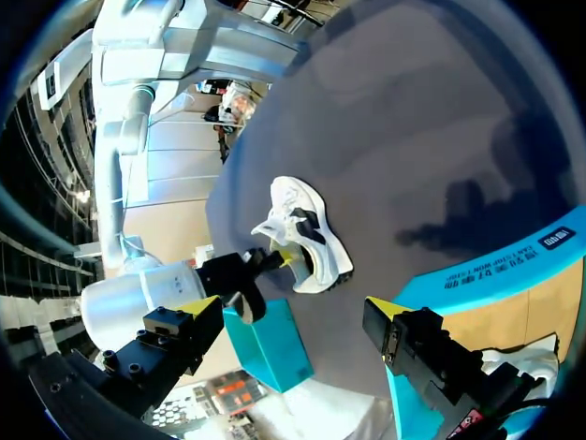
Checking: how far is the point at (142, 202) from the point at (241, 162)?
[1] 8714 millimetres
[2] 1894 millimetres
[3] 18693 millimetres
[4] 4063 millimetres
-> [2]
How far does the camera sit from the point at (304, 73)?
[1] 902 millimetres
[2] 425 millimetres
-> [2]
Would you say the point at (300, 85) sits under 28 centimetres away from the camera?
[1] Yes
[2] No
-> [2]
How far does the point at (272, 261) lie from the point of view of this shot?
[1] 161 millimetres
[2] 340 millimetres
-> [2]
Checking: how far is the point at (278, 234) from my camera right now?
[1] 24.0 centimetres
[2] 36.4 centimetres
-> [2]
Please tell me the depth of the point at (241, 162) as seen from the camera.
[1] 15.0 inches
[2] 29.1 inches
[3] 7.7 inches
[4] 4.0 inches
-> [2]
